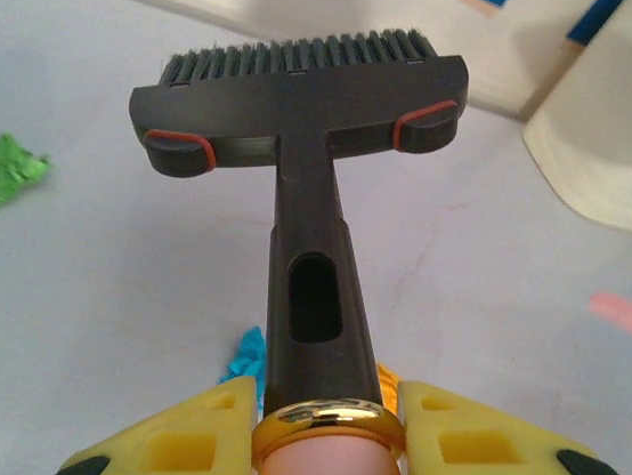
| point [523, 368] to point [304, 284] straight line (cm) | 34 |
| point [197, 298] to point [557, 255] straight line (cm) | 42 |
| point [566, 384] to point [576, 29] straight line (cm) | 52 |
| depth at point [576, 29] (cm) | 63 |
| point [566, 384] depth (cm) | 39 |
